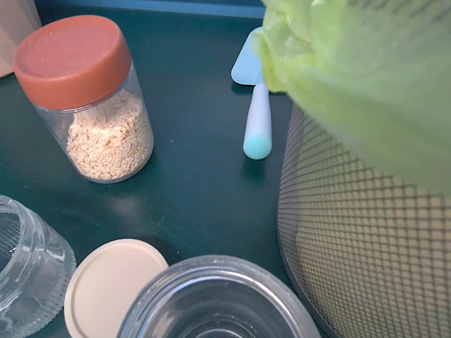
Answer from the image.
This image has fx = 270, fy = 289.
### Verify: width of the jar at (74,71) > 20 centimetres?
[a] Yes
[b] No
b

